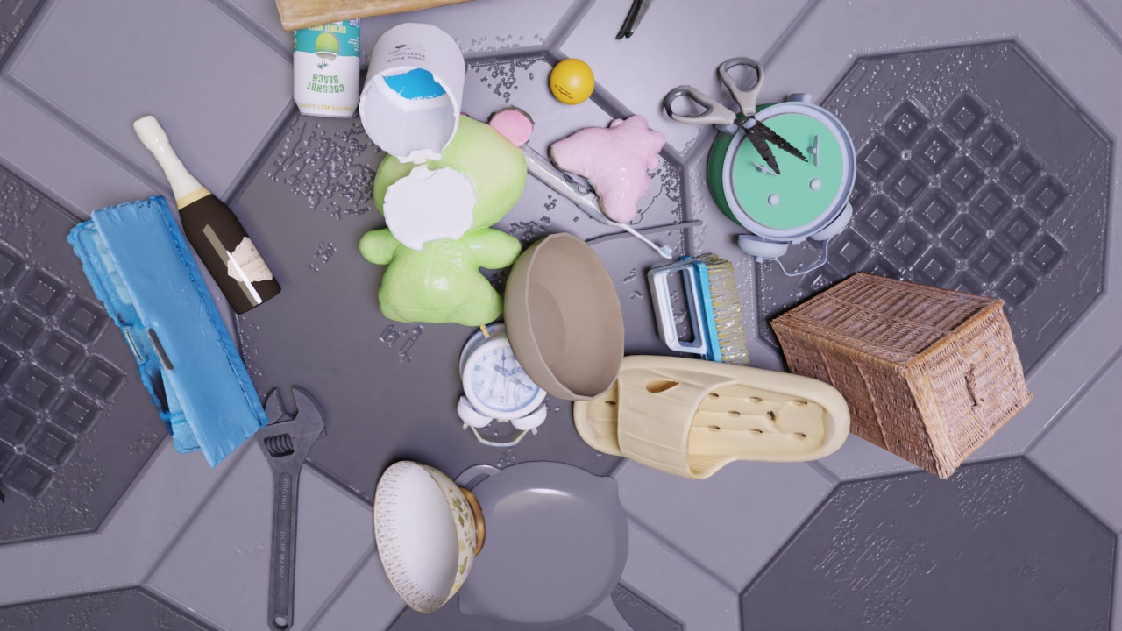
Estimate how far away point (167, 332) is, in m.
0.65
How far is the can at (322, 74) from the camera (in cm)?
68.6
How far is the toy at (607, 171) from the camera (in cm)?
73.2
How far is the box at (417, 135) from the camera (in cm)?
62.9
